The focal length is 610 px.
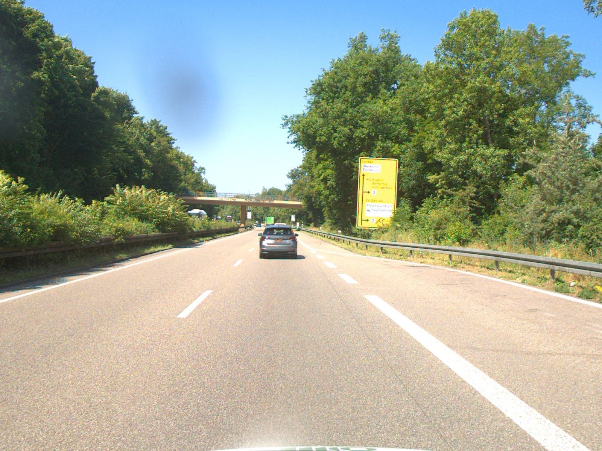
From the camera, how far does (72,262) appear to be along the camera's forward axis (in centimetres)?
1909

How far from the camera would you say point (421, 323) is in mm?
9543

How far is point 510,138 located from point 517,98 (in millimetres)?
7009

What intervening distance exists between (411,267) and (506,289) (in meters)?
7.11

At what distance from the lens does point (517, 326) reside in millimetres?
9506

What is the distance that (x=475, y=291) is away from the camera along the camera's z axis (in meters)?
14.7

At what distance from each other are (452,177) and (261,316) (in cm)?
2960

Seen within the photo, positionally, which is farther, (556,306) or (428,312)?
(556,306)

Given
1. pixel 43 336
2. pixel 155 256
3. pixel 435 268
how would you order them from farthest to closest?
pixel 155 256 → pixel 435 268 → pixel 43 336

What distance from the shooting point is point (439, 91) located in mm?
39743

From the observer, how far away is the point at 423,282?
16594mm

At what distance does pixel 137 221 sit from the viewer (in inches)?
1302

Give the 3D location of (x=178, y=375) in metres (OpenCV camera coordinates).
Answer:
(-1.24, 1.45, 6.16)

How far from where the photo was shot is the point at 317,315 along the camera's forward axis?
33.9 feet

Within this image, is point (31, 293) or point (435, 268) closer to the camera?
point (31, 293)

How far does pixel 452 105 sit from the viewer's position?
37668mm

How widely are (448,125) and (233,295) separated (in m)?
30.6

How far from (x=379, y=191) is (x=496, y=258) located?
27173mm

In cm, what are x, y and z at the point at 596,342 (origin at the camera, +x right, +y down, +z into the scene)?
(397, 150, 819)

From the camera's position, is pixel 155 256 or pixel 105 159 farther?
pixel 105 159

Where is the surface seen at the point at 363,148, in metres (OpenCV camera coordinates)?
(5.19, -6.07, 50.32)

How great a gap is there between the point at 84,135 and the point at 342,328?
71.3 metres

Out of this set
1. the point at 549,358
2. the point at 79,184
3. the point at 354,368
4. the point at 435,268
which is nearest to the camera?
the point at 354,368
